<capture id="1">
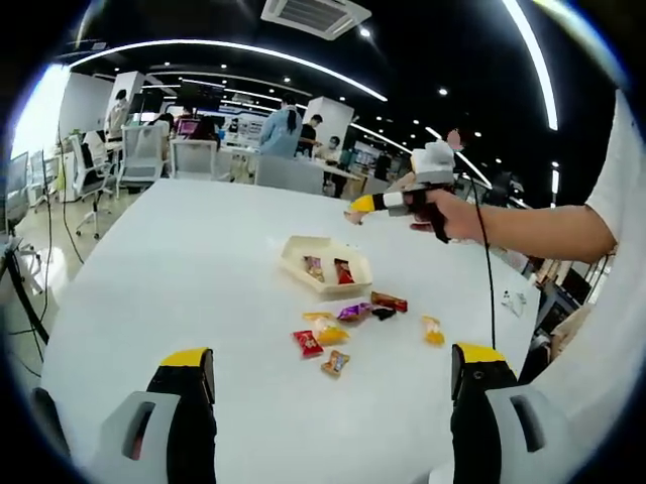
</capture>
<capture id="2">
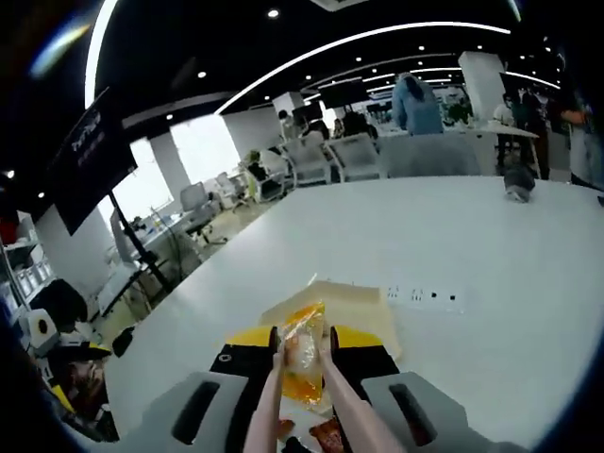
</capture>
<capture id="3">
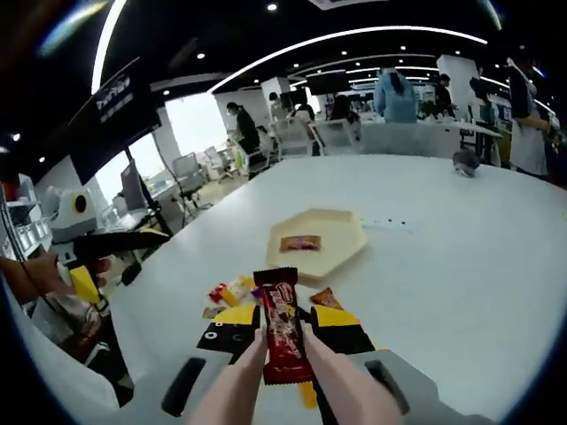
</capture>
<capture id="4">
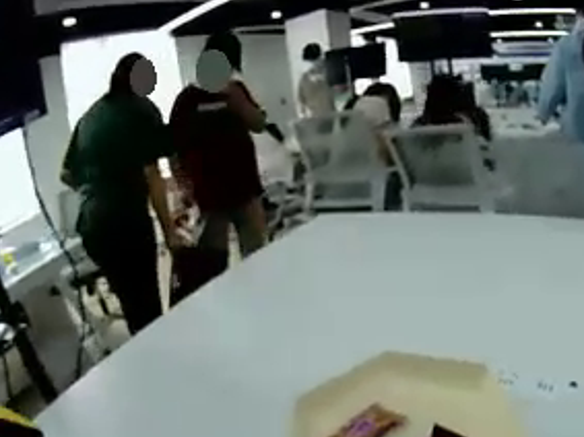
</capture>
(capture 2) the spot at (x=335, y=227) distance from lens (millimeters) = 555
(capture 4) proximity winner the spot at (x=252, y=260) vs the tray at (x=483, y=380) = tray at (x=483, y=380)
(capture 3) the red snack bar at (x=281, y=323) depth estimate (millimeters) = 90
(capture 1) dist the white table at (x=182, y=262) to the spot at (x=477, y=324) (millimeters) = 710
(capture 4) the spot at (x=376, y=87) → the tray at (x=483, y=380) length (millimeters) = 2267
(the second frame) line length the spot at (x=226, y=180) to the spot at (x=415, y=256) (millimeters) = 4401
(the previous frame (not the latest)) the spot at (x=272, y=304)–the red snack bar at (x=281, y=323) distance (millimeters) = 13
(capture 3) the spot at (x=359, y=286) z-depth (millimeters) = 199
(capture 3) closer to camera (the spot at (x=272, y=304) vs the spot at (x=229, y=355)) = spot at (x=229, y=355)
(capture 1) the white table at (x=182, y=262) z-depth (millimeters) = 340
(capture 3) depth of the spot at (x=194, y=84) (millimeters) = 3001
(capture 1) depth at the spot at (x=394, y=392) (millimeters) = 237
